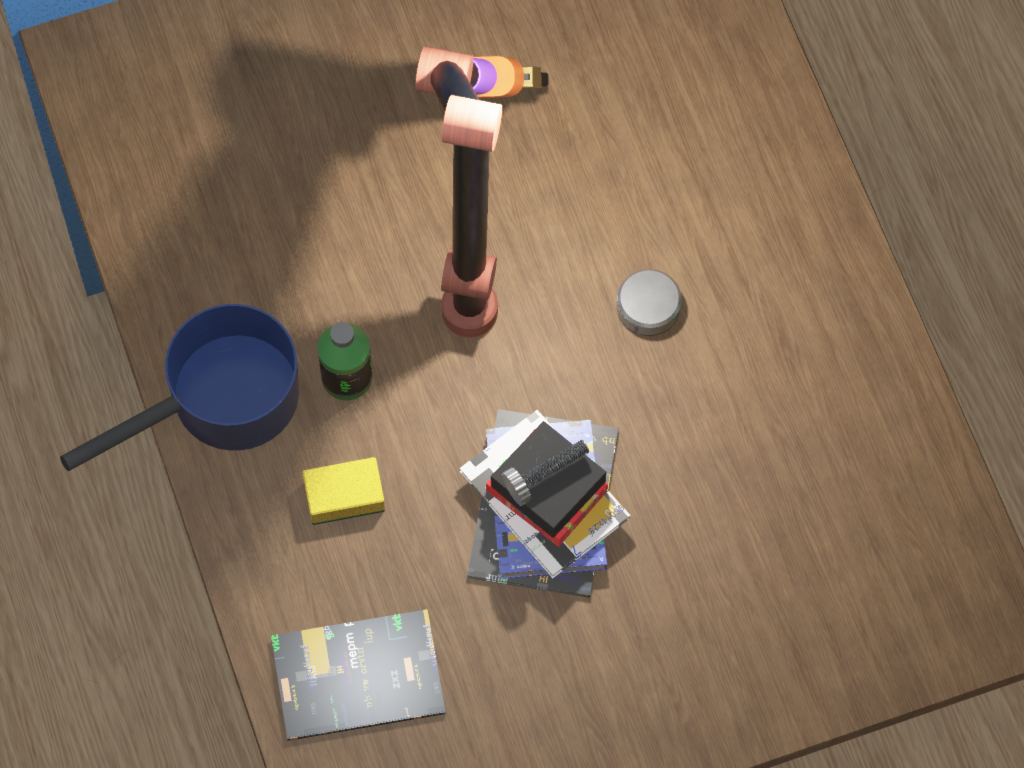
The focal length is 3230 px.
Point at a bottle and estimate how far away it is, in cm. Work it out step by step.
Location: (345, 361)
Edge pixels: (319, 363), (370, 358)
Size in the image = √((370 - 319)² + (363 - 358)²) = 51 px
Actual size ≈ 6.5 cm
Depth = focal length · actual size / size in the image = 3230 · 6.5 / 51 = 411.7 cm
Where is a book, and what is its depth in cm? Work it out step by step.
Location: (357, 675)
Edge pixels: (279, 688), (436, 661)
Size in the image = √((436 - 279)² + (688 - 661)²) = 159 px
Actual size ≈ 20.1 cm
Depth = focal length · actual size / size in the image = 3230 · 20.1 / 159 = 408.3 cm
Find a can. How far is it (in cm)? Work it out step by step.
Location: (649, 302)
Edge pixels: (649, 269), (649, 335)
Size in the image = 335 - 269 = 66 px
Actual size ≈ 9.0 cm
Depth = focal length · actual size / size in the image = 3230 · 9.0 / 66 = 440.5 cm
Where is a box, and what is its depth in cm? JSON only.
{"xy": [554, 489], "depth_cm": 407.5}
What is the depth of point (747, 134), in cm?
438.8
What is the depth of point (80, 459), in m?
4.076
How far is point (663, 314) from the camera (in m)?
4.247
